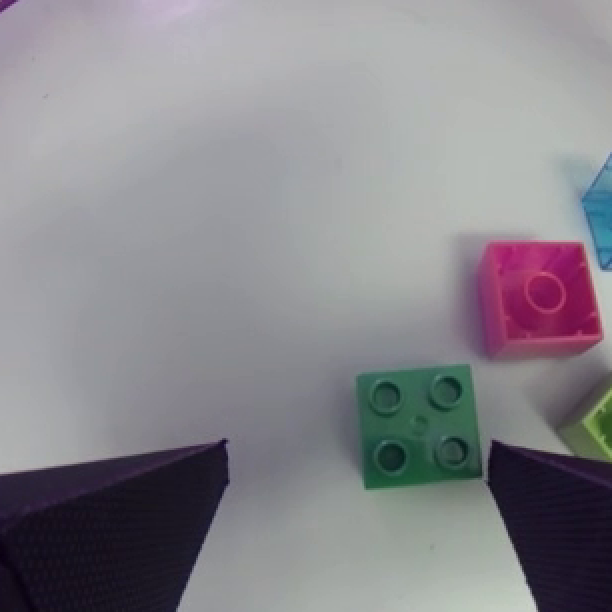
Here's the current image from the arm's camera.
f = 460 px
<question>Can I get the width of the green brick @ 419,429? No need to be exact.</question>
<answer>3 cm</answer>
